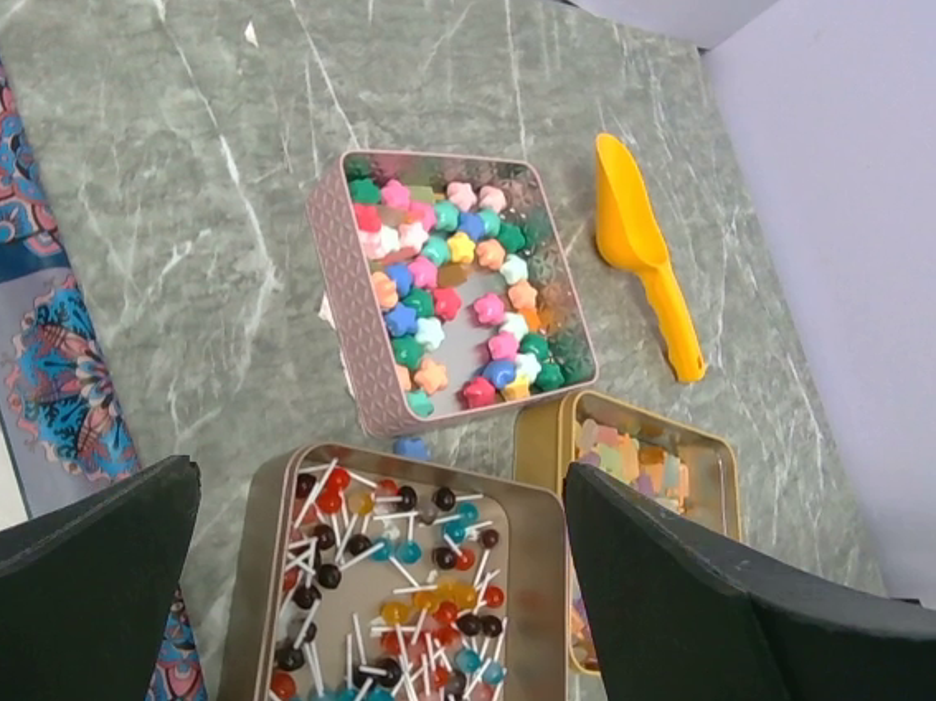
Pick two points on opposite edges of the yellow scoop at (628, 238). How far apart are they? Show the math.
True size ≈ 22.2 cm
Edge pixels: (596, 144), (677, 378)
Size in the image = sqrt((677 - 596)^2 + (378 - 144)^2) = 248 px
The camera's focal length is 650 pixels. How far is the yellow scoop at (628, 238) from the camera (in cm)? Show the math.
Distance = focal length * true size / size in the image = 650 * 22.2 / 248 = 58.2 cm
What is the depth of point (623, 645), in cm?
10.9
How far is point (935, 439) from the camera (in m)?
0.696
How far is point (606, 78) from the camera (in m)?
0.648
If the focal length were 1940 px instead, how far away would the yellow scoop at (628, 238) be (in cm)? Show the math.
Distance = focal length * true size / size in the image = 1940 * 22.2 / 248 = 173.7 cm
